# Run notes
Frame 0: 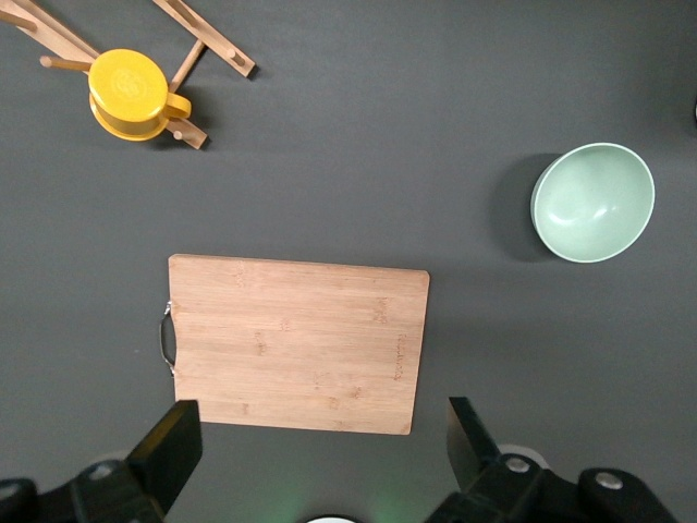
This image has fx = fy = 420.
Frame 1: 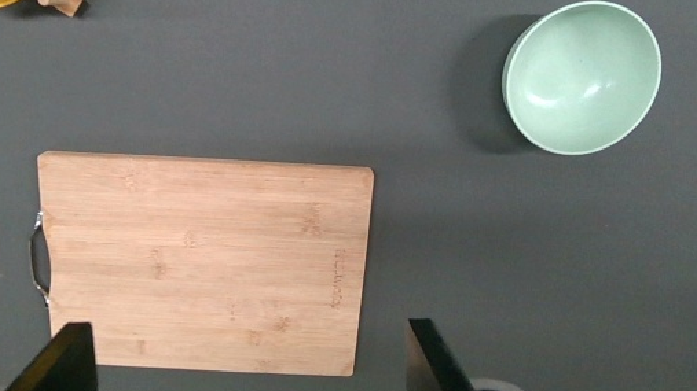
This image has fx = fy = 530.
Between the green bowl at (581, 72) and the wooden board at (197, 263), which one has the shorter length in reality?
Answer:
The green bowl.
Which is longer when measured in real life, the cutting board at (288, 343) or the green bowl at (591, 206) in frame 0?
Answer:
The cutting board.
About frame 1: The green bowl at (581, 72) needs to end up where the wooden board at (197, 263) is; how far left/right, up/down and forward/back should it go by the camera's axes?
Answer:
Left: 14.6 inches; down: 7.5 inches; forward: 1.9 inches.
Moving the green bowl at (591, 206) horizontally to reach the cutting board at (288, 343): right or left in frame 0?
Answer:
Left.
